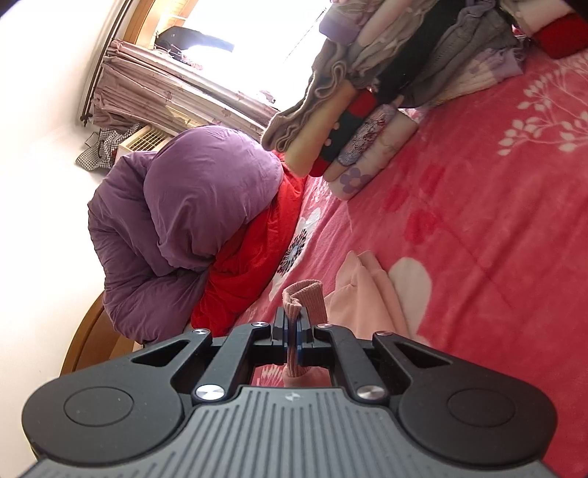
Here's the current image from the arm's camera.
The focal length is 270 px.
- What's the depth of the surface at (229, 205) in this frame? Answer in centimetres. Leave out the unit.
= 67.0
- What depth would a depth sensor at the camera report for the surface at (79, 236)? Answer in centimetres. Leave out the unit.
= 143.5
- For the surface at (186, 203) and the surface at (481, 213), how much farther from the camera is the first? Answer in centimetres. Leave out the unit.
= 42.2
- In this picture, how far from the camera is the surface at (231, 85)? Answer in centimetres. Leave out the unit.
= 188.4
